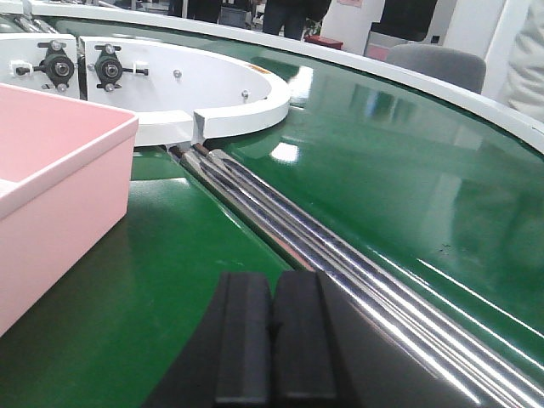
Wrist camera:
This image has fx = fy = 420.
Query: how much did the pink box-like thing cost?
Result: can't tell from a photo
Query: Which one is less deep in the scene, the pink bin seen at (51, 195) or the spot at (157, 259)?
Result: The pink bin seen at (51, 195)
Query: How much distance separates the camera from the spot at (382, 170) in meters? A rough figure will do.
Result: Around 0.64 m
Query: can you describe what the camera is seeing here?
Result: the view looks across a shiny dark green surface with parallel metal strips running along it and a pinkish box-like thing on the left. a curved white structure with a couple of dark metal fittings sits toward the back, along with some grey rounded shapes. dark gripper fingers poke in at the bottom.
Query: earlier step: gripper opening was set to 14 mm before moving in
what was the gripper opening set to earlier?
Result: 14 mm
